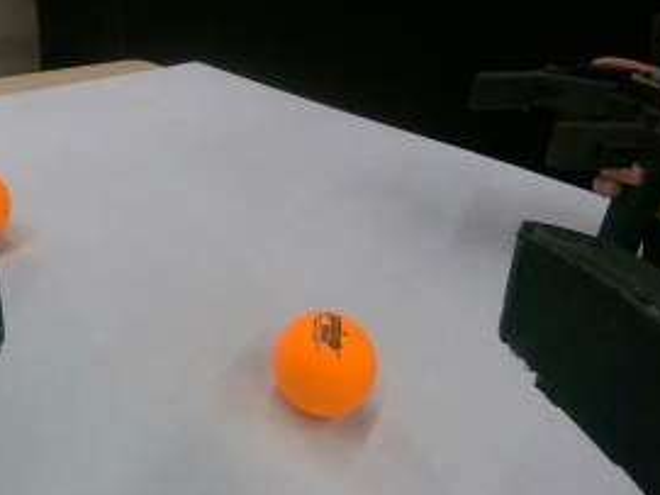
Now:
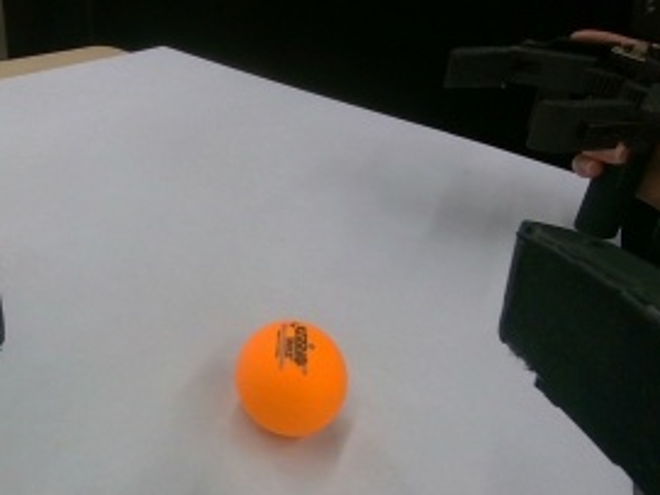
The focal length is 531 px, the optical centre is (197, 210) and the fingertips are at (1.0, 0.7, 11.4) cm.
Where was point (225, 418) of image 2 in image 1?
[262, 399]
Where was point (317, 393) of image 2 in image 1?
[350, 376]
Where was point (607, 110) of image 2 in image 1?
[623, 132]
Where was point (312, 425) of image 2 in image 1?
[344, 406]
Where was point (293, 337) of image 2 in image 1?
[328, 324]
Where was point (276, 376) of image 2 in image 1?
[312, 359]
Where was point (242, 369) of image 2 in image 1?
[280, 352]
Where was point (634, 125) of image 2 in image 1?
[650, 147]
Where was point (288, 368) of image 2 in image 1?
[324, 351]
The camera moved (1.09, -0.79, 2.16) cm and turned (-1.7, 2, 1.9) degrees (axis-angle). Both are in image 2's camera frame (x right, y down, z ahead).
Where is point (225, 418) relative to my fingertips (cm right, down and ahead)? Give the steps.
Match in image 1: (262, 399)
Lens distortion: small
Without the rotation = (262, 399) rotated by (1.7, -2, -1.9) degrees = (249, 379)
Disparity in y = 379 − 418 = -39 px
Pixels from centre = 379 − 210 = 169 px
Depth = (focal length × move down − pixels from centre × move ahead) ÷ disparity = (531 × (-0.79) − 169 × 2.16) ÷ (-39) = (-419.49 − 365.04) ÷ (-39) = -784.53 ÷ (-39) = 20.1 cm
Right of the camera = (x − centre x) × depth ÷ focal length = (225 − 197) × 20.1 ÷ 531 = 1.1 cm
Down from the camera = (y − centre y) × depth ÷ focal length = (418 − 210) × 20.1 ÷ 531 = 7.9 cm
From the fingertips = (right, down, depth) − fingertips = (1.1, 7.9, 20.1) − (1.0, 0.7, 11.4) = (0.1, 7.2, 8.7) cm
Is that point where the fingertips would close? no
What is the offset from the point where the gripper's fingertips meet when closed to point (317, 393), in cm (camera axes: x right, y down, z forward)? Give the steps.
Match in image 1: (350, 376)
Lens distortion: small
Without the rotation = (350, 376) rotated by (1.7, -2, -1.9) degrees = (334, 353)
Disparity in y = 353 − 393 = -40 px
Pixels from centre = 353 − 210 = 143 px
Depth = (focal length × move down − pixels from centre × move ahead) ÷ disparity = (531 × (-0.79) − 143 × 2.16) ÷ (-40) = (-419.49 − 308.88) ÷ (-40) = -728.37 ÷ (-40) = 18.2 cm
Right of the camera = (x − centre x) × depth ÷ focal length = (317 − 197) × 18.2 ÷ 531 = 4.1 cm
Down from the camera = (y − centre y) × depth ÷ focal length = (393 − 210) × 18.2 ÷ 531 = 6.3 cm
From the fingertips = (right, down, depth) − fingertips = (4.1, 6.3, 18.2) − (1.0, 0.7, 11.4) = (3.1, 5.6, 6.8) cm
Is that point where the fingertips would close? no
